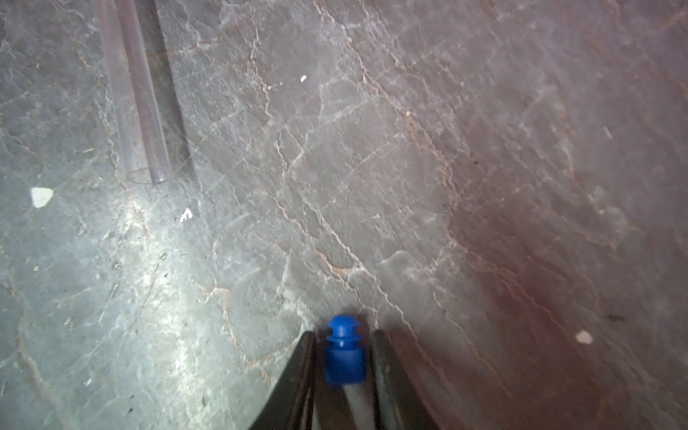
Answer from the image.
I wonder which is closer to the gripper fingertips, the tube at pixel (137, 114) or the blue stopper. Tell me briefly.
=> Should be the blue stopper.
